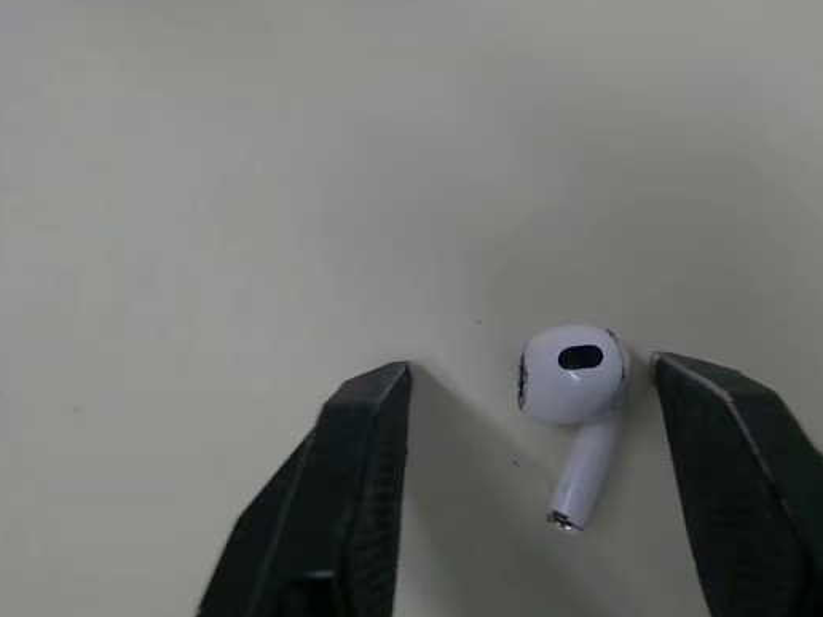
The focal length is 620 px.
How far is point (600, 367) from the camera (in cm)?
9.5
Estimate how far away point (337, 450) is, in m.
0.071
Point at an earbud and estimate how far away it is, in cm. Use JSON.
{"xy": [574, 365], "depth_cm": 9.5}
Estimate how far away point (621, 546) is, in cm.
9.7
